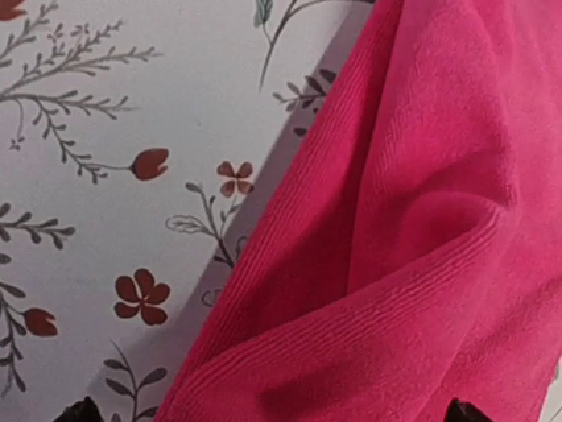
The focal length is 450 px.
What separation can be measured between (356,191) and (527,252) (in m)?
0.077

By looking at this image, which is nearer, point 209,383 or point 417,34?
point 209,383

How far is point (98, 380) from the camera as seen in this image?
11.7 cm

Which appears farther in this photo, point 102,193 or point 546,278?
point 546,278

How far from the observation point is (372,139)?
0.139 meters

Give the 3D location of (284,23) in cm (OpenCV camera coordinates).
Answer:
(0.1, -6.5, 14.7)

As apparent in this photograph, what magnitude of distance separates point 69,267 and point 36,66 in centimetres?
6.2

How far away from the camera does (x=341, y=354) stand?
0.110m

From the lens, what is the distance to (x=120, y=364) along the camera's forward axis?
0.394 feet

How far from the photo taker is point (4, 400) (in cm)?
10.7

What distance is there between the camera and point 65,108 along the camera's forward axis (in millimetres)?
121

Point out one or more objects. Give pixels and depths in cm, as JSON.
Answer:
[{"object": "pink towel", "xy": [421, 222], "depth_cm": 13.0}]

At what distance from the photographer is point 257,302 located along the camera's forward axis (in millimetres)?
125

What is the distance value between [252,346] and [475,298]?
0.203 feet

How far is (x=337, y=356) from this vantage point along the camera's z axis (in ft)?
0.361

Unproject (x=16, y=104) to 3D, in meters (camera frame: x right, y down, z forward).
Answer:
(-0.079, -0.032, 0.116)

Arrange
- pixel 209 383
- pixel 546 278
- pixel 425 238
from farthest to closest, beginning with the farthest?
pixel 546 278, pixel 425 238, pixel 209 383

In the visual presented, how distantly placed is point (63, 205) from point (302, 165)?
7.2cm
